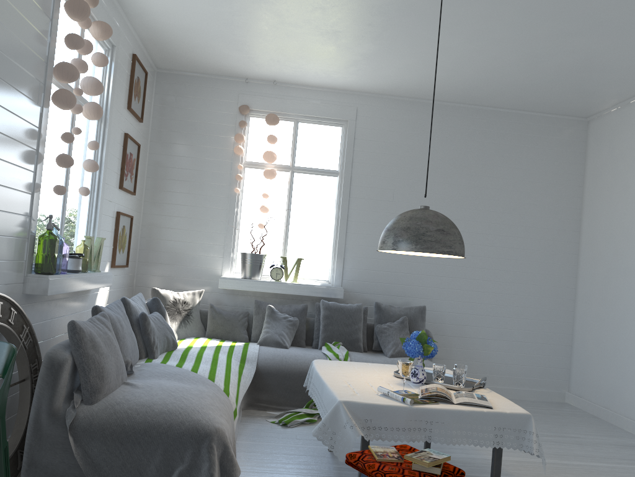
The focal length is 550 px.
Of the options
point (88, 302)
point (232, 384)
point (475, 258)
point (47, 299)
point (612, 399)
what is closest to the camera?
point (47, 299)

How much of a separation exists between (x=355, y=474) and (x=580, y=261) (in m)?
4.67

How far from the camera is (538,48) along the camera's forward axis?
518cm

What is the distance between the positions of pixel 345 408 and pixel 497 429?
34.3 inches

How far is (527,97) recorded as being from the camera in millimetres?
6564

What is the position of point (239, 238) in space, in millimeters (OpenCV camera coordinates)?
(-976, -120, 6844)

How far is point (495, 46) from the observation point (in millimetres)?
5230

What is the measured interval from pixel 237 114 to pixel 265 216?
1300 millimetres

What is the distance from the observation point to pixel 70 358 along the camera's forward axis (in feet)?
10.6

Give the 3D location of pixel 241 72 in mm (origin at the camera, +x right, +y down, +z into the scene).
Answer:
(-913, -2106, 6609)

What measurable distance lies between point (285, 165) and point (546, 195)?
3.39 meters

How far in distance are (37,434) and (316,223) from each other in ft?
14.2

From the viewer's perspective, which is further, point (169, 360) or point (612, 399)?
point (612, 399)

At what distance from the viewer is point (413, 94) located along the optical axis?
682 cm

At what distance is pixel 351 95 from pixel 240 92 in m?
1.39

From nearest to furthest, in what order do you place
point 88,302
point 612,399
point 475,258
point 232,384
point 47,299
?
point 47,299 < point 232,384 < point 88,302 < point 612,399 < point 475,258

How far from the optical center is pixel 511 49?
5.27 m

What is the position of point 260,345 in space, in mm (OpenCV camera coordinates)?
(-619, 1039, 5929)

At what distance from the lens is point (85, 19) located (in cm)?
395

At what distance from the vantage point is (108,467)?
3.11 m

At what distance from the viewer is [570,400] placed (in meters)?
6.95

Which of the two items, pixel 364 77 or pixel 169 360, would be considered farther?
pixel 364 77

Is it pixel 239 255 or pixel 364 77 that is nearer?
pixel 364 77
